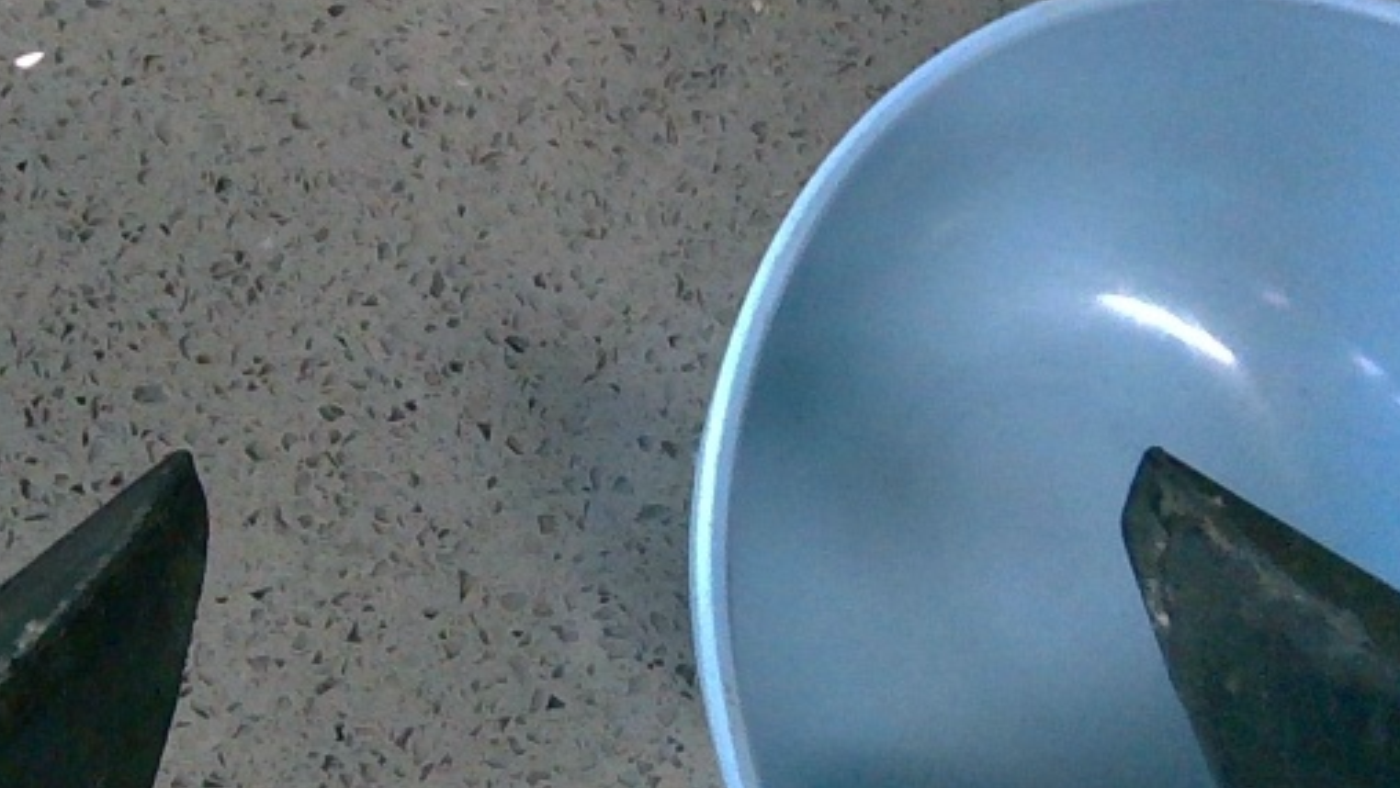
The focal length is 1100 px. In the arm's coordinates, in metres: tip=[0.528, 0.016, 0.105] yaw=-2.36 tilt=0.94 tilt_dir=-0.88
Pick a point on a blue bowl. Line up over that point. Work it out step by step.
Blue bowl: pixel (1131, 227)
Spot straight below the gripper: (557, 572)
Gap right in the image ≈ 0.080 m
Gap up in the image ≈ 0.048 m
Image right, in the arm's axes = (cos(yaw), sin(yaw)) = (cos(-2.36), sin(-2.36)) = (-0.710, -0.704)
Image up, in the arm's axes = (-sin(yaw), cos(yaw)) = (0.704, -0.710)
Move = gap right · image right + gap up · image up = 0.080 · (-0.710, -0.704) + 0.048 · (0.704, -0.710) = (-0.023, -0.090) m
Goal = tip + move = (0.528, 0.016) + (-0.023, -0.090) = (0.505, -0.074) m
Length of the move = √((-0.023)² + (-0.090)²) = 0.093 m
Lined up already (within 0.02 m)? 0.093 ≥ 0.02, so no
